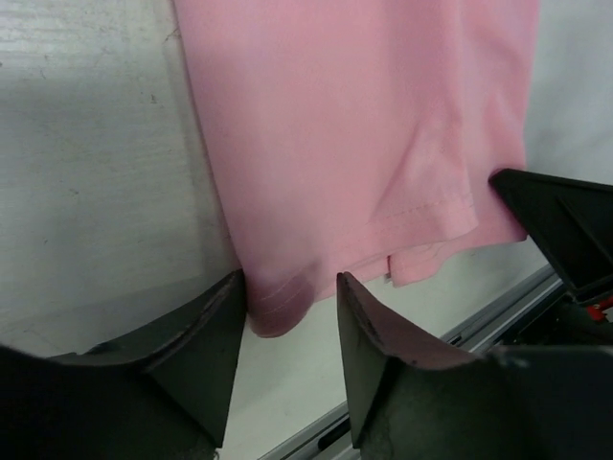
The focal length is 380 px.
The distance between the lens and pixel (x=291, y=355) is 18.1 cm.
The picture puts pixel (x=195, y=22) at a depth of 11.2 cm.
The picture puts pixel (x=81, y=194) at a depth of 10.9 cm.
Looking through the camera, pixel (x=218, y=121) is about 12.3 cm away.
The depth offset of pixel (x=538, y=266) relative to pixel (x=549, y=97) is 8.0 cm.
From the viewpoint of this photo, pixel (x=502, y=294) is 31.7 cm away.
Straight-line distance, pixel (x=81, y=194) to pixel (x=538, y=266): 37.9 cm.
